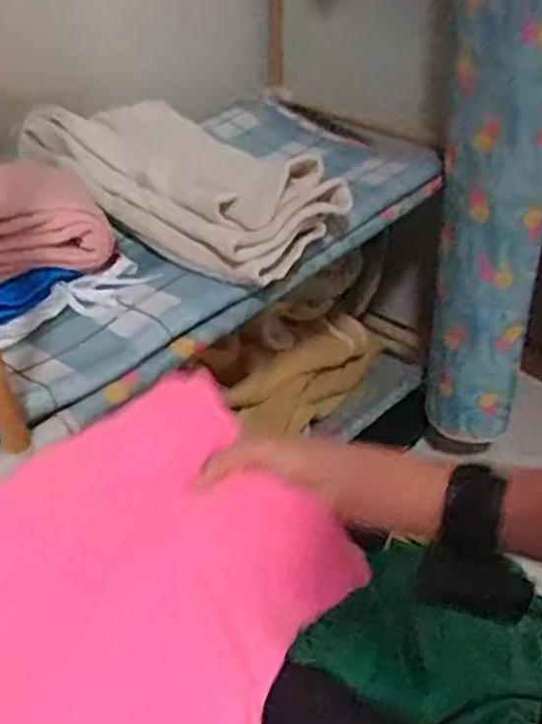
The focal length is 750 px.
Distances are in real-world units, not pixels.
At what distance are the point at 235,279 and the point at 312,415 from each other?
1.467 ft

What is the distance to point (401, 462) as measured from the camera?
19.89 inches

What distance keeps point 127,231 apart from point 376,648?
0.564 metres

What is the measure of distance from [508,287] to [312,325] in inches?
13.88

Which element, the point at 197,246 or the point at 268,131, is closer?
the point at 197,246

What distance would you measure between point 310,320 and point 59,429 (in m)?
0.612

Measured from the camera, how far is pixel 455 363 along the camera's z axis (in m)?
1.122

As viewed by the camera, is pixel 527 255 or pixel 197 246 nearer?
pixel 197 246

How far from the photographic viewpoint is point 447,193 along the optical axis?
3.370 feet

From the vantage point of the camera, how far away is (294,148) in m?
1.162

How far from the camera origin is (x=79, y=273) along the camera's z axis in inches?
33.49

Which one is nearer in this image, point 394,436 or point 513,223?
point 513,223

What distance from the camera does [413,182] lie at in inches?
41.29

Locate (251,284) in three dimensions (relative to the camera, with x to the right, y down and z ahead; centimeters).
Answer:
(-2.1, -8.5, 84.1)

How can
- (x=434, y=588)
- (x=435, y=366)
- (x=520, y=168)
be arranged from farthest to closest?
(x=435, y=366), (x=520, y=168), (x=434, y=588)

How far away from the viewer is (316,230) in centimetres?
88.2

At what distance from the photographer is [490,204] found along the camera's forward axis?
1026mm

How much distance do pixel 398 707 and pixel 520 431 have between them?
868 millimetres

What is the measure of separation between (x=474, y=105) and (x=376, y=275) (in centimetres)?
43.6

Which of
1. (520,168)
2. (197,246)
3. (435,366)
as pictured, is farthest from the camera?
(435,366)

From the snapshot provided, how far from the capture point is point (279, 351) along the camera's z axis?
115.7cm

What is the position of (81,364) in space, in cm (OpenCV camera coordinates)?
(-18.5, 0.3, 74.5)

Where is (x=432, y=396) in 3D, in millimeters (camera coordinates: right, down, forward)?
(255, 54, 1172)
